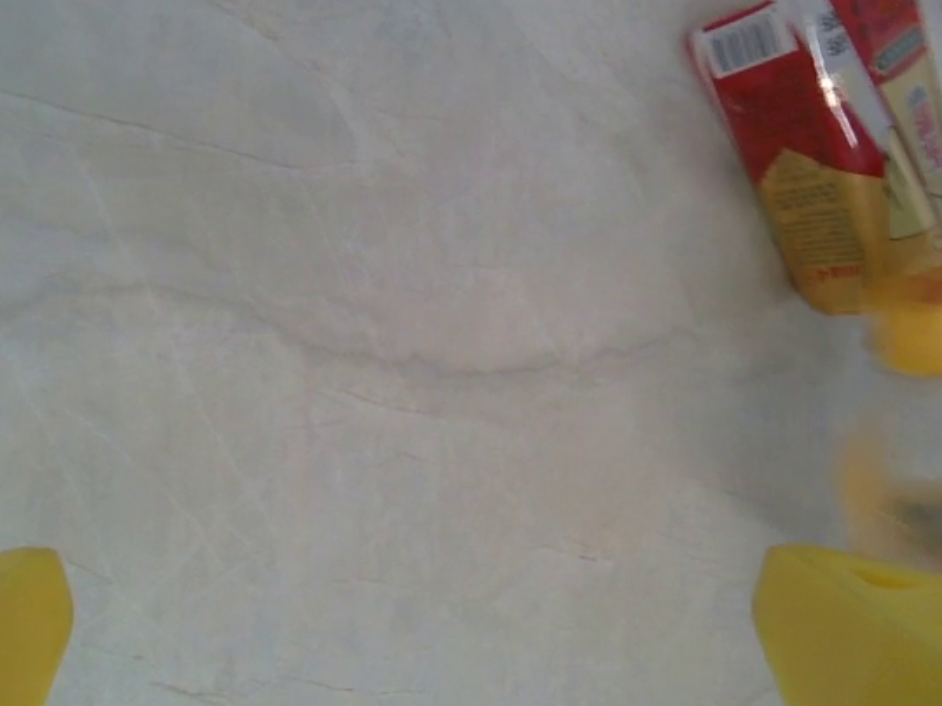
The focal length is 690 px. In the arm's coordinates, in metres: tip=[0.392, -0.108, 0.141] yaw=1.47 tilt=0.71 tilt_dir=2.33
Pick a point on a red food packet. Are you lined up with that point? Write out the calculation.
Red food packet: at (817, 131)
Going straight down, the gripper lands at: (203, 469)
Error right in the image ~ 0.215 m
Error up in the image ~ 0.117 m
Image right, in the arm's axes = (cos(yaw), sin(yaw)) = (cos(1.47), sin(1.47)) = (0.101, 0.995)
Image up, in the arm's axes = (-sin(yaw), cos(yaw)) = (-0.995, 0.101)
Move = error right * image right + error up * image up = 0.215 * (0.101, 0.995) + 0.117 * (-0.995, 0.101) = (-0.095, 0.226) m
Goal = tip + move = (0.392, -0.108) + (-0.095, 0.226) = (0.297, 0.118) m
Distance to move = sqrt((-0.095)**2 + 0.226**2) = 0.245 m
Lined up (within 0.02 m)? 0.245 >= 0.02, so no
